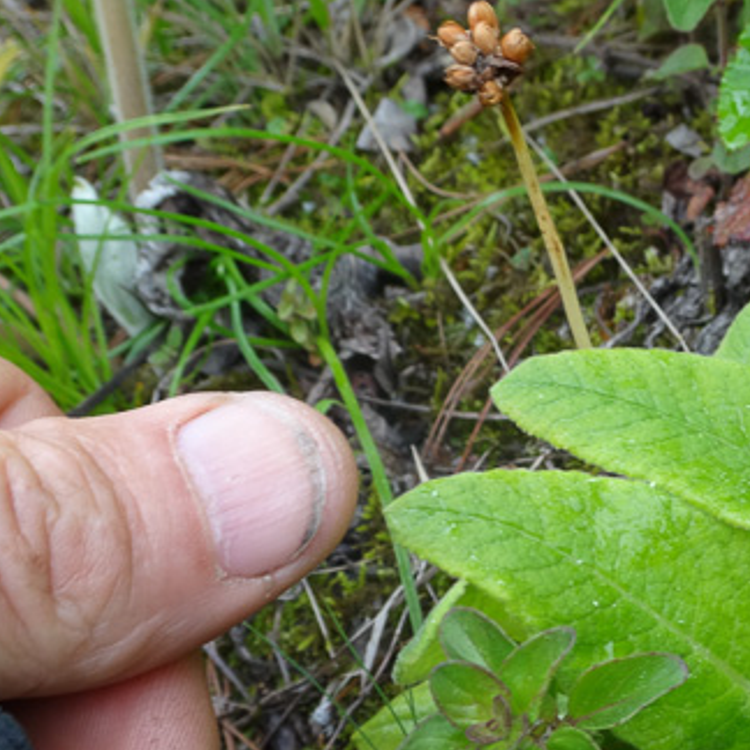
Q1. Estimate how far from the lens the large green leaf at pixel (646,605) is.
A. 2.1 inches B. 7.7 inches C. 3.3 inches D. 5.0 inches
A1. B. 7.7 inches

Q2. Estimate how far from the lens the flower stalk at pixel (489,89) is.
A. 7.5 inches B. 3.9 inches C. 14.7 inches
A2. A. 7.5 inches

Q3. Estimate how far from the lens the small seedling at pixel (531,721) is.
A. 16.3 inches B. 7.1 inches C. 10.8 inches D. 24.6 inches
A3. B. 7.1 inches

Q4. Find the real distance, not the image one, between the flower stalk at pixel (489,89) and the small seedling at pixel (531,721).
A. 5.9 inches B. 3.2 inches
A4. B. 3.2 inches

